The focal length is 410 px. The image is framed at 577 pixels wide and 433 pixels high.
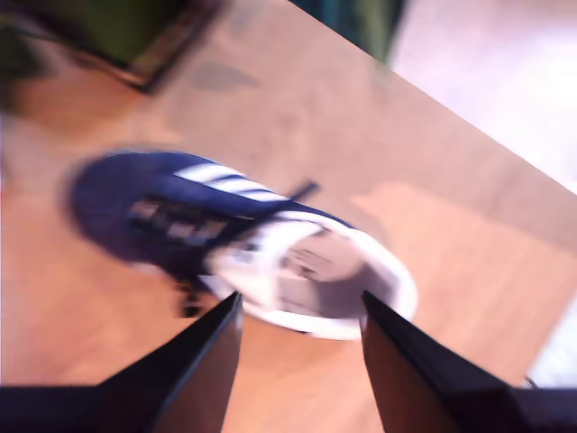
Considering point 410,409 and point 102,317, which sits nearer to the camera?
point 410,409

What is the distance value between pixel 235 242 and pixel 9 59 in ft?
0.95

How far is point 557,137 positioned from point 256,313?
0.30 metres

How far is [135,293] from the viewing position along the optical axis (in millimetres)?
335

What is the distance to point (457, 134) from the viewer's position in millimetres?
357

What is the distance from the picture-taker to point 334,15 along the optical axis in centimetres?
37.5

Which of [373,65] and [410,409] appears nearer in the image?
[410,409]

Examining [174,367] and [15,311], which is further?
[15,311]

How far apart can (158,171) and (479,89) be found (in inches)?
11.26

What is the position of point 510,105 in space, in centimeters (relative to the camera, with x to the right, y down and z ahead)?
(19.3, -9.9, 36.7)

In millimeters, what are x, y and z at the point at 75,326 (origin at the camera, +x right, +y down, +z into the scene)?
(-175, 88, 331)

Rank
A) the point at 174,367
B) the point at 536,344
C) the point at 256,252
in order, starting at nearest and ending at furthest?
1. the point at 174,367
2. the point at 256,252
3. the point at 536,344

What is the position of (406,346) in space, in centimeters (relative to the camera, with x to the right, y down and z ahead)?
(2.6, 3.0, 9.5)

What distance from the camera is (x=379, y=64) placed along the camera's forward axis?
0.37m

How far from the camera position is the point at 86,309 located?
333 mm

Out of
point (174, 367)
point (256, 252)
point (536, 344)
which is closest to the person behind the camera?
point (174, 367)

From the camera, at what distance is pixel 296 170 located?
35.3 cm

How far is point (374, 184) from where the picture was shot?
350 mm

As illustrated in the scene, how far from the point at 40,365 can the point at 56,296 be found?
5.5 centimetres

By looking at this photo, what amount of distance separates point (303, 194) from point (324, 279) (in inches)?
3.00

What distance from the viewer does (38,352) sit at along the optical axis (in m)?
0.33

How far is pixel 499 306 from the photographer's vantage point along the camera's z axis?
33.4cm

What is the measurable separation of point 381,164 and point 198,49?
0.19 metres
